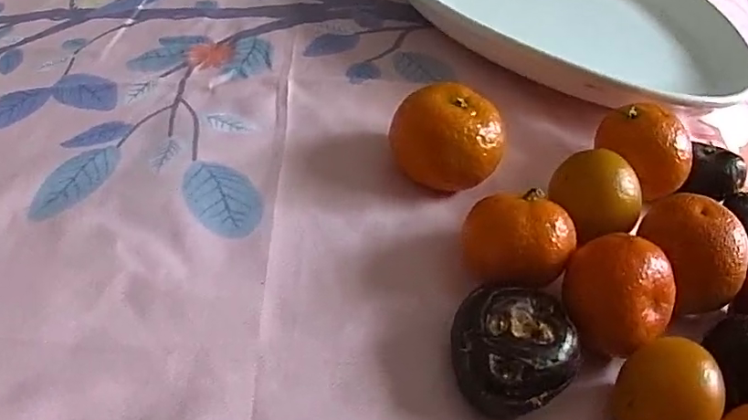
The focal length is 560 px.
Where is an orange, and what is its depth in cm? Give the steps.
Position in the image: (447, 136)
Endpoints: (398, 106), (495, 169)
Span in the image = sqrt((495 - 398)**2 + (169 - 106)**2) = 116 px
True span ~ 4.3 cm
Depth = focal length * true span / span in the image = 560 * 4.3 / 116 = 20.8 cm
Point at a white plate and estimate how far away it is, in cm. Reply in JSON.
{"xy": [574, 12], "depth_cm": 30.7}
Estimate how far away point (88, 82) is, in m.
0.266
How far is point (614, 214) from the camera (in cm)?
17.7
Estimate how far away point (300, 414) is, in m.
0.157
